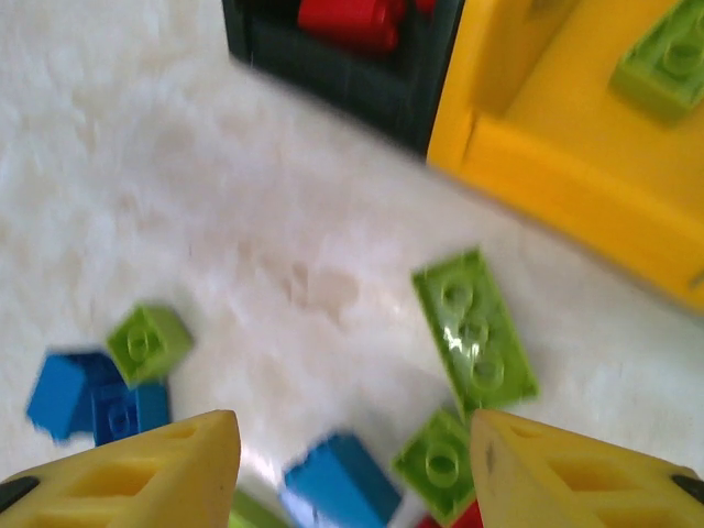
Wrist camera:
Someone who gets it right says the single lime brick @ [666, 66] is on which side of the gripper in the camera view, right or left? Answer in JSON.
Answer:
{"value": "right"}
If the single lime brick @ [666, 66] were slid right in the camera's view with the gripper held still, would the two get closer? Answer in JSON.
Answer:
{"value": "no"}
